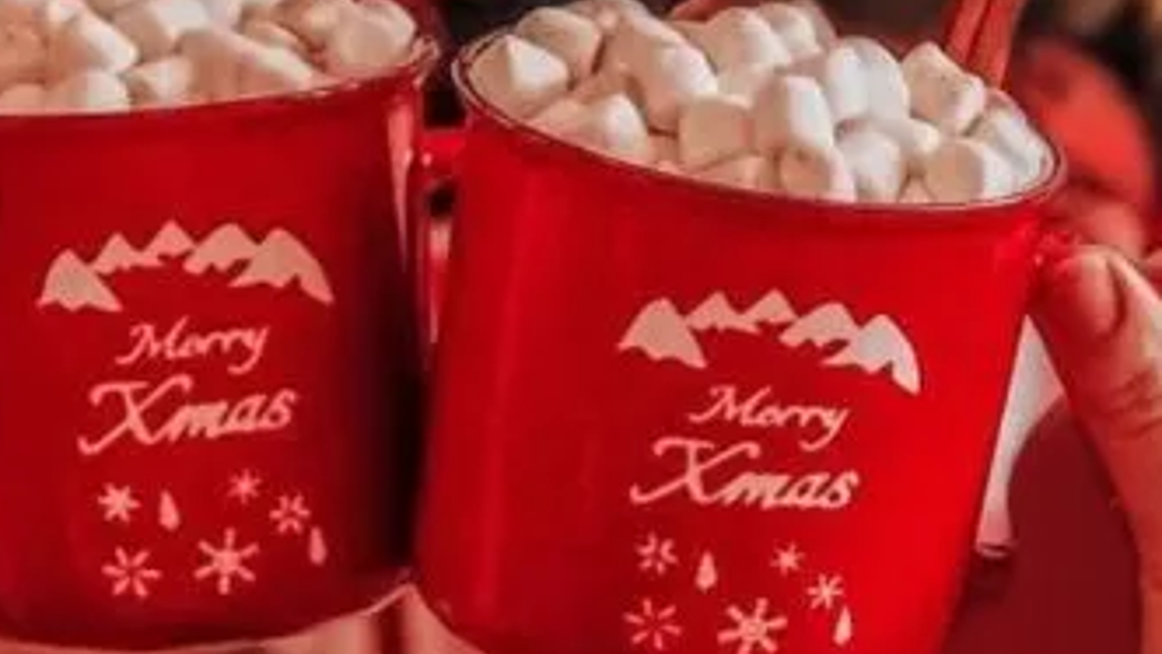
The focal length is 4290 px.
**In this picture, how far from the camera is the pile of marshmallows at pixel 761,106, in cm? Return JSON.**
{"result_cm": 59.2}

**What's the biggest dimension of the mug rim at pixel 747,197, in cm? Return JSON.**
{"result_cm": 7.9}

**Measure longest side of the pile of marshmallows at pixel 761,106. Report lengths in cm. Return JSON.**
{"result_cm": 8.1}

